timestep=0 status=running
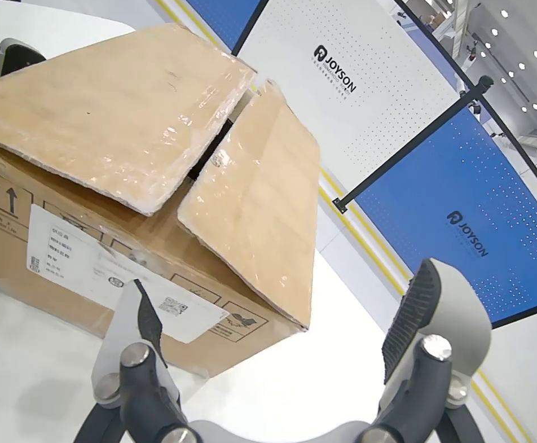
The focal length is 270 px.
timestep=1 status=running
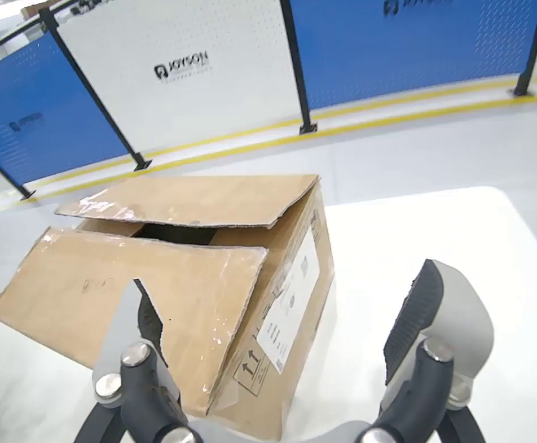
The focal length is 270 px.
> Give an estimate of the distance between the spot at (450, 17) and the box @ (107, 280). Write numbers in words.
Seven feet.
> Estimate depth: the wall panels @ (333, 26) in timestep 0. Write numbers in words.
Six feet.
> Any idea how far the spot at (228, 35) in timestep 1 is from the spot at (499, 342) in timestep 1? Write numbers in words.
Seven feet.
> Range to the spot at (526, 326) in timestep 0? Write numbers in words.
Six feet.
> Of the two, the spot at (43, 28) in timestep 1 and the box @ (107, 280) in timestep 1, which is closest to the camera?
The box @ (107, 280) in timestep 1.
